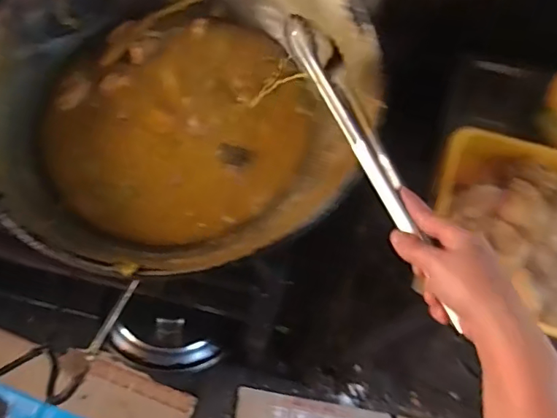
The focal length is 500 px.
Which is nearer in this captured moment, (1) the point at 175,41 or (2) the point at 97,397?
(1) the point at 175,41

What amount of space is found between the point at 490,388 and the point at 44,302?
1361 mm

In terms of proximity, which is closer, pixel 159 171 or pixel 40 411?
pixel 159 171

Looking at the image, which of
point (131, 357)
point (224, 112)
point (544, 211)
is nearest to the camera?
point (544, 211)

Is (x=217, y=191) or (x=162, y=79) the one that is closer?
(x=217, y=191)

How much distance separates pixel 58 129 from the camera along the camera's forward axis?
2.294 feet

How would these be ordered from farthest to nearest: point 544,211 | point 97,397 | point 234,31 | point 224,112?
1. point 97,397
2. point 234,31
3. point 224,112
4. point 544,211

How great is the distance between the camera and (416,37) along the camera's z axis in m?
0.821

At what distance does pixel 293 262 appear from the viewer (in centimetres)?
144.2

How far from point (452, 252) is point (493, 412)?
12.4 cm

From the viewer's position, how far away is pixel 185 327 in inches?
47.76

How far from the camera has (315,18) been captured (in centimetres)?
71.8

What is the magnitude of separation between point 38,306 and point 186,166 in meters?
1.011

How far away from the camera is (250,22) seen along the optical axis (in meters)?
0.812

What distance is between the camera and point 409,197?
48.7 centimetres

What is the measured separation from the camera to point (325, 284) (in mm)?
1443

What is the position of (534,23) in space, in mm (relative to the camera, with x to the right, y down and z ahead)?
(378, -276, 801)

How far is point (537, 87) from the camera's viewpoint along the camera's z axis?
845 millimetres

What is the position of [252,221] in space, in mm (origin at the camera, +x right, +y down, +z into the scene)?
(-35, 16, 649)

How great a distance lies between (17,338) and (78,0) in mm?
1096

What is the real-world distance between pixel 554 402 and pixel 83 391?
128.9 cm

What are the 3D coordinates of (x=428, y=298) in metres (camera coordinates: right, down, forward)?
(0.128, 0.078, 0.446)

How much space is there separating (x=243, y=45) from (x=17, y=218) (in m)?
0.452
